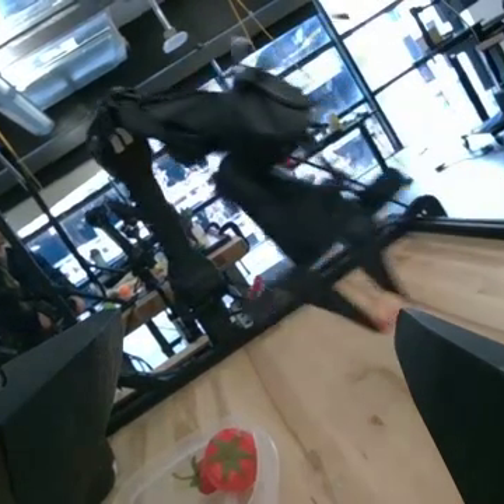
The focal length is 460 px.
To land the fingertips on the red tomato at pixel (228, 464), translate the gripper 1.1 cm to the left, 26.5 cm down and 21.6 cm forward.
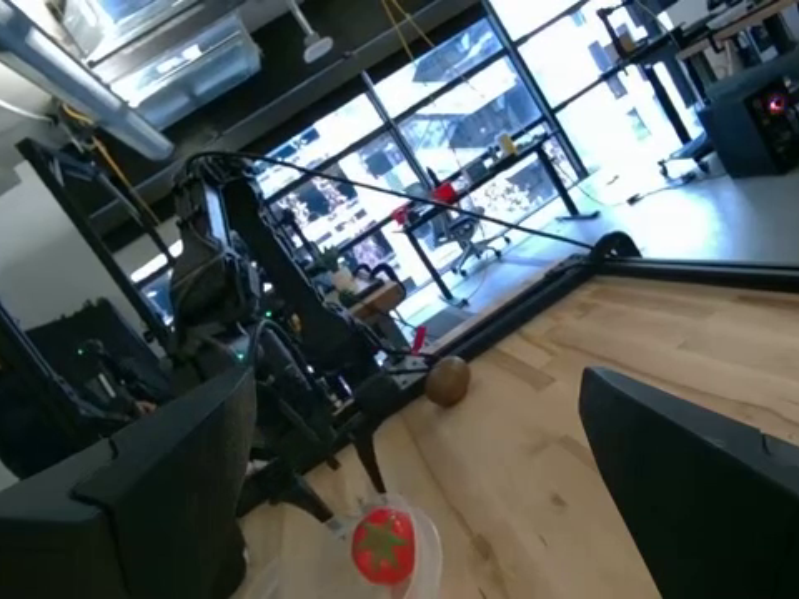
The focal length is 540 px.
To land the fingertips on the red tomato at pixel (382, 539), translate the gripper 1.1 cm to the left, 26.0 cm down and 22.2 cm forward.
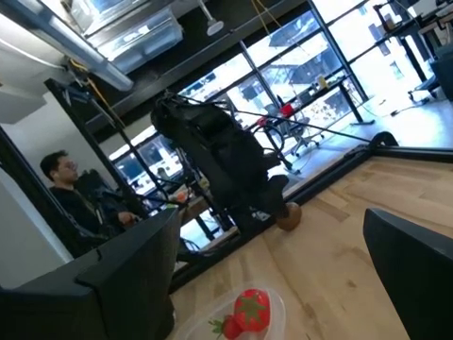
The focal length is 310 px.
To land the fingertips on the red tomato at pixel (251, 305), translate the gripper 1.1 cm to the left, 25.9 cm down and 22.3 cm forward.
